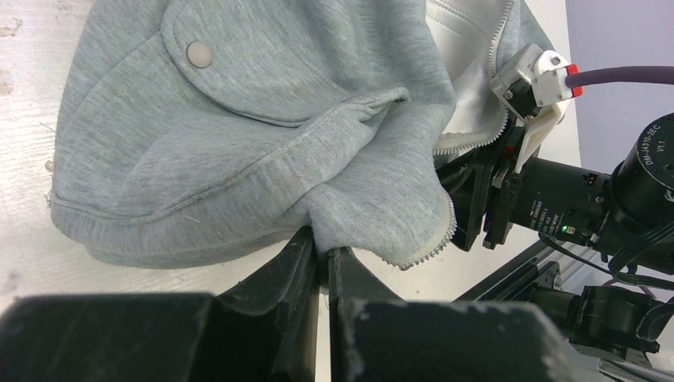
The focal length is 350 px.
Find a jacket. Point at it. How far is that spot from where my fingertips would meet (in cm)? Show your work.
Where the fingertips would meet: at (323, 234), depth ~ 14.9 cm
Jacket: at (263, 114), depth ~ 24.4 cm
Forward = object depth - fingertip depth = 24.4 - 14.9 = 9.5 cm
Right of the fingertips ~ -4.6 cm
Down from the fingertips ~ -7.4 cm
Total distance = sqrt(forward**2 + right**2 + down**2) = sqrt(9.5**2 + (-4.6)**2 + (-7.4)**2) = 12.9 cm
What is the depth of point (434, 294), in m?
0.396
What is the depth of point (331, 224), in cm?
12.3
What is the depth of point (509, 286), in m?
0.484
